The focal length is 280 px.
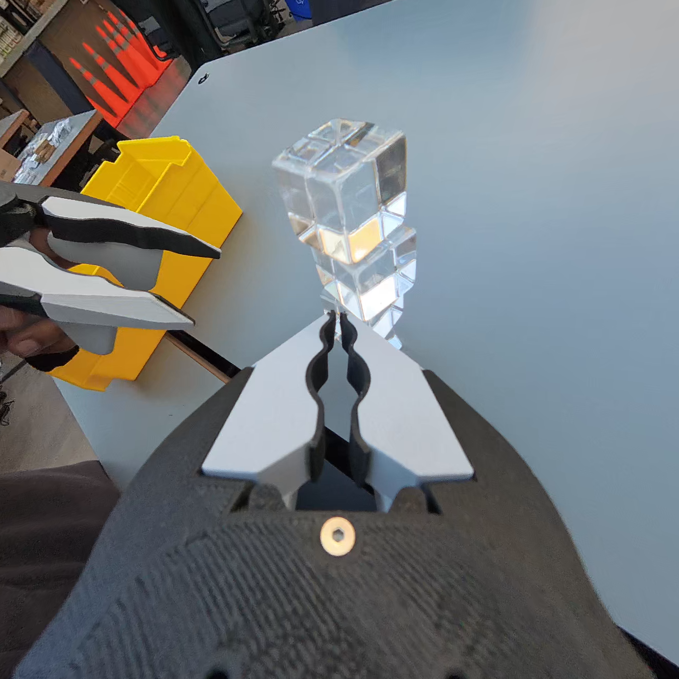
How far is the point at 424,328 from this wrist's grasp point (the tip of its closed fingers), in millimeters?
99

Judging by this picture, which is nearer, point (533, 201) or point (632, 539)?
point (632, 539)

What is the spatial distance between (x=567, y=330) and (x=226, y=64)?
886 millimetres

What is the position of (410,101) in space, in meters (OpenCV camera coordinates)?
(0.083, -0.276, 0.330)

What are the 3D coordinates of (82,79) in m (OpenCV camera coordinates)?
(-3.592, -3.626, 3.977)

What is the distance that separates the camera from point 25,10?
349.1 cm

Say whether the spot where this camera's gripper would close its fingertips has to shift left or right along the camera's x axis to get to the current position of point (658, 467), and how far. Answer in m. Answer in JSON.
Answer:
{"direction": "right", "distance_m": 0.161}

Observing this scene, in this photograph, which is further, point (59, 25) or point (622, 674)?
point (59, 25)

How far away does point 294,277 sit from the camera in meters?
0.31

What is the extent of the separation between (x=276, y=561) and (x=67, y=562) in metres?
0.28

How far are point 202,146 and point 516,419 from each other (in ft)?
2.20

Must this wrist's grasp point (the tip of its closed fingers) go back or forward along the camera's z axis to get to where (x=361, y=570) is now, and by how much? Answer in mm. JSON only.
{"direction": "back", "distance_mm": 107}

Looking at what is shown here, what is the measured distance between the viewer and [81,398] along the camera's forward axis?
0.40 metres

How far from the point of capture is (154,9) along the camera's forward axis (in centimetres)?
205.9

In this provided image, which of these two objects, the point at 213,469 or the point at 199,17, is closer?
the point at 213,469

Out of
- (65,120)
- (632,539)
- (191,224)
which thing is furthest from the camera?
(65,120)

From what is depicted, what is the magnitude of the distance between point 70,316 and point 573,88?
0.41 metres

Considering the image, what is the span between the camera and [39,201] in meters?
0.17

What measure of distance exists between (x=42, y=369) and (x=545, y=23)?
55.0 cm

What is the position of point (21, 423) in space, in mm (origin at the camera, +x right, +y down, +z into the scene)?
(-2410, 636, 2158)

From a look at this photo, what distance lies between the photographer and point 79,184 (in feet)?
5.03

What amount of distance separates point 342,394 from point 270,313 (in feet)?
0.41

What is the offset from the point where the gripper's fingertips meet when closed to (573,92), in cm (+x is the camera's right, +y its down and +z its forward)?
(19.9, -19.6, 9.0)

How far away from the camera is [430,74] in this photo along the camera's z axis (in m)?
0.33

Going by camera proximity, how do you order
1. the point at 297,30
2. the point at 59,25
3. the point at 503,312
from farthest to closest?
1. the point at 59,25
2. the point at 297,30
3. the point at 503,312

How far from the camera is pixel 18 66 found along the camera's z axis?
11.584 feet

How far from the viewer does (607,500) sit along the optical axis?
0.15 meters
